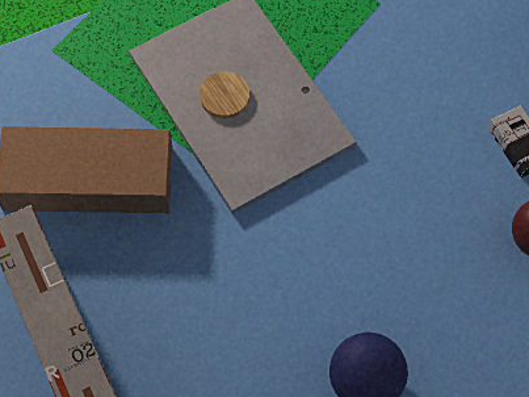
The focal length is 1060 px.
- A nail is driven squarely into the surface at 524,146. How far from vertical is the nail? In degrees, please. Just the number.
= 0
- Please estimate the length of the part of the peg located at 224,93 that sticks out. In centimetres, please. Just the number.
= 0.7
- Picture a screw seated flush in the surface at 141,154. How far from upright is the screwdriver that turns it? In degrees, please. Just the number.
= 0
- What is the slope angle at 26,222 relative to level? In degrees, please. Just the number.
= 0
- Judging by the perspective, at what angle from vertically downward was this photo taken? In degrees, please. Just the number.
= 24
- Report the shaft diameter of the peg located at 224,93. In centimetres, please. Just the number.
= 4.8
